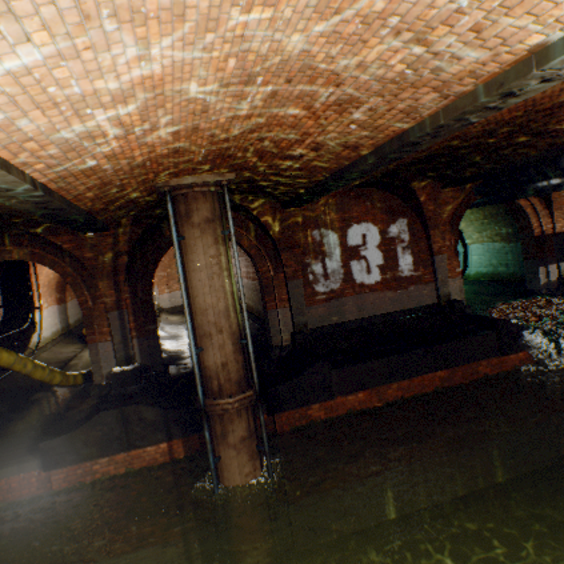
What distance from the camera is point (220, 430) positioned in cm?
840

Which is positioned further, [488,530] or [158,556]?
[488,530]

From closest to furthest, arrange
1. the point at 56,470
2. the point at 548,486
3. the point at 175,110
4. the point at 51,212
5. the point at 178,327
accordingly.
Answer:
the point at 175,110 < the point at 51,212 < the point at 56,470 < the point at 548,486 < the point at 178,327

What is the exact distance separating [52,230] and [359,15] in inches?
366

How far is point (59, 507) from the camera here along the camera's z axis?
31.2 feet

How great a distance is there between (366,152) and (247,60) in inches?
129

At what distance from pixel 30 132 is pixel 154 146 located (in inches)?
70.8

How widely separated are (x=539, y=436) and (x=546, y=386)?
1.49m

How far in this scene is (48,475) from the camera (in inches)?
379

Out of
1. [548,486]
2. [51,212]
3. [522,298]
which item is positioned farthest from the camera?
[522,298]

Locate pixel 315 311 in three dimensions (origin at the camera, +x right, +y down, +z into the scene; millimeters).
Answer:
(1038, 878, 13135)

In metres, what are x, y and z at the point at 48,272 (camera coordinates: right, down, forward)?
(-11.30, -0.49, 20.91)

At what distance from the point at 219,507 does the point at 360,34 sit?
817 cm

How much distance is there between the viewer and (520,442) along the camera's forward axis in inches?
488

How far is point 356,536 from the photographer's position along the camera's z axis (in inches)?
434

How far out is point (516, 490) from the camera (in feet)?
39.8

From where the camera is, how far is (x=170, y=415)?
32.5ft

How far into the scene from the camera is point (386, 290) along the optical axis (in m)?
13.7

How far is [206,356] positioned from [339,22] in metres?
6.50

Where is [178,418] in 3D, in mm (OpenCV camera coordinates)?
(-2376, 3103, 9966)

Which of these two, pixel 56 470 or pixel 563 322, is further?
pixel 563 322

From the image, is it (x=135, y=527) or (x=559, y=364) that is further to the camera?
(x=559, y=364)

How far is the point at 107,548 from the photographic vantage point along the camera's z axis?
9.79m
